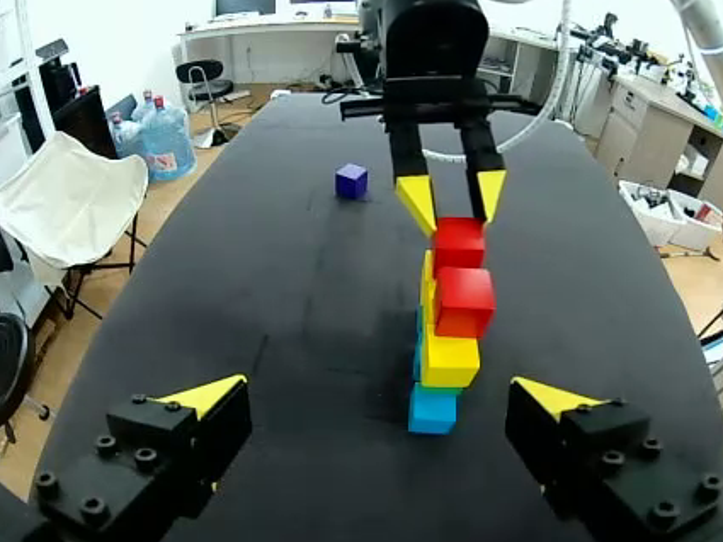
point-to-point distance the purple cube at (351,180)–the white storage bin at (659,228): 1.963 m
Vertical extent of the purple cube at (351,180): 0.033 m
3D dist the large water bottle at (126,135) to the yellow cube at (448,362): 2.056 m
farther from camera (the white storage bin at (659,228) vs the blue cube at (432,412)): the white storage bin
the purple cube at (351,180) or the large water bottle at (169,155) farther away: the large water bottle
